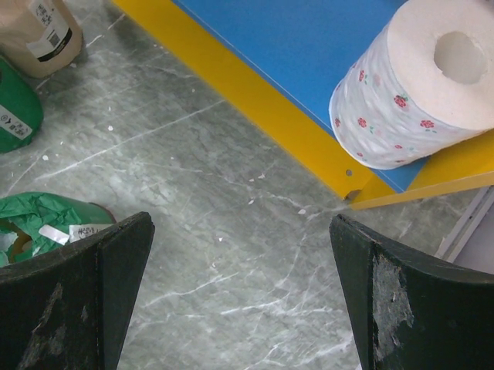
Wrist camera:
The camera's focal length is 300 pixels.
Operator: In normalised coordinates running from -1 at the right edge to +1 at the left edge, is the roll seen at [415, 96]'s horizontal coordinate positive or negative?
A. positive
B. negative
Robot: B. negative
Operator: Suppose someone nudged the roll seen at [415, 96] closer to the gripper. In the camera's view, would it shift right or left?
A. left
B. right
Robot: A. left
